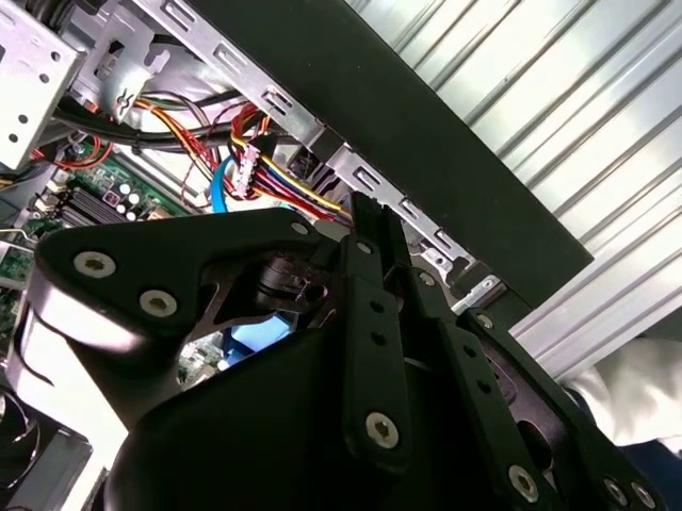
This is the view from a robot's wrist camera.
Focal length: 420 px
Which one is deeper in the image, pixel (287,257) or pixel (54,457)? Of the two, pixel (54,457) and pixel (287,257), the farther is pixel (54,457).
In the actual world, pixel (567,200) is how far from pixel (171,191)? Pixel (567,200) and pixel (171,191) sit about 33.3 cm from each other.
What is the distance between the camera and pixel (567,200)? Pixel (567,200) is at a depth of 36.0 cm.
